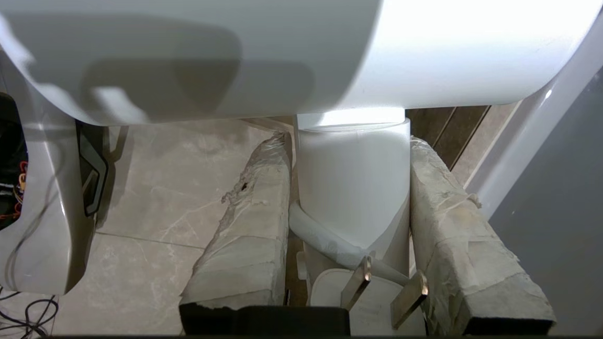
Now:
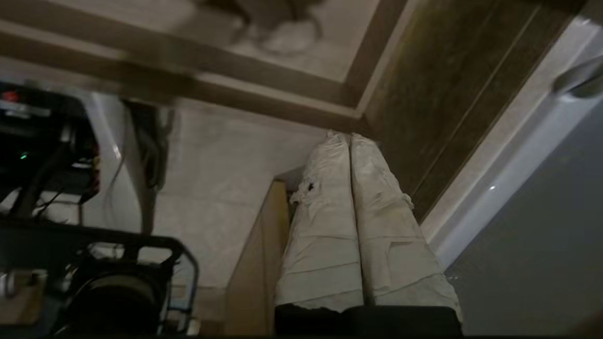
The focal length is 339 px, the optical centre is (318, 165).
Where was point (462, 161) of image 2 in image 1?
[454, 160]
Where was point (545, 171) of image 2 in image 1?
[536, 169]
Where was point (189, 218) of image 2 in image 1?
[131, 265]
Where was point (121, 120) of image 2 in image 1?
[62, 129]
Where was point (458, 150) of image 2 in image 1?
[447, 150]
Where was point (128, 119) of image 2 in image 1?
[71, 129]
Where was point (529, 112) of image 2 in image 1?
[519, 102]
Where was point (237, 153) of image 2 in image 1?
[195, 186]
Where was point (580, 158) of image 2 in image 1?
[568, 154]
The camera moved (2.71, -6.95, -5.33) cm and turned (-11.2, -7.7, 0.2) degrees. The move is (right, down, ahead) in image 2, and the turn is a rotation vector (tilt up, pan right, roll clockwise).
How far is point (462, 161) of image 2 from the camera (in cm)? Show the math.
Match in image 1: (454, 160)
Lens distortion: small
Without the rotation = (454, 160) rotated by (11.2, 7.7, -0.2) degrees = (514, 89)
Shift in y = 89 - 161 = -72 px
Pixels from centre = 89 - 165 = -76 px
Depth = (focal length * move down - pixels from centre * move ahead) / shift = (339 * (-6.95) - (-76) * (-5.33)) / (-72) = (-2356.05 - 405.08) / (-72) = -2761.13 / (-72) = 38.3 cm
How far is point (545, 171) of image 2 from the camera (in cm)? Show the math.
Match in image 1: (536, 169)
Lens distortion: small
Without the rotation = (536, 169) rotated by (11.2, 7.7, -0.2) degrees = (612, 98)
Shift in y = 98 - 171 = -73 px
Pixels from centre = 98 - 165 = -67 px
Depth = (focal length * move down - pixels from centre * move ahead) / shift = (339 * (-6.95) - (-67) * (-5.33)) / (-73) = (-2356.05 - 357.11) / (-73) = -2713.16 / (-73) = 37.2 cm
